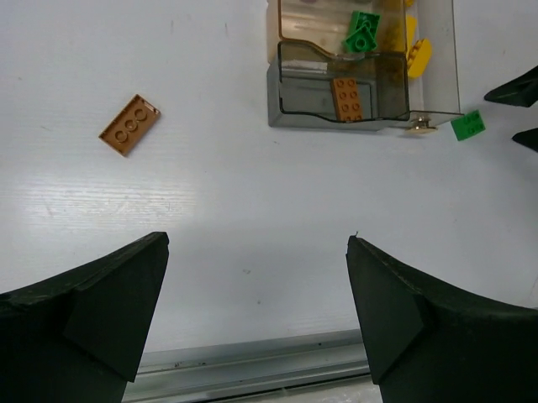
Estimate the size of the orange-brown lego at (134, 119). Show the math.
Actual span ≈ 6.3 cm
Endpoints: (111, 146), (149, 103)
Span in pixels = √((149 - 111)² + (146 - 103)²) = 57 px
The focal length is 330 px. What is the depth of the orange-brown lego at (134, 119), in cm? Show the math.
Distance = focal length × actual span / span in pixels = 330 × 6.3 / 57 = 36.5 cm
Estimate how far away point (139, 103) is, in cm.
36.2
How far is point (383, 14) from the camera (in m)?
0.42
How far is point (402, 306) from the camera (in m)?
0.09
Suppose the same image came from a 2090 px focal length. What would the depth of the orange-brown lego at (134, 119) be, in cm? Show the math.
Distance = focal length × actual span / span in pixels = 2090 × 6.3 / 57 = 231.0 cm
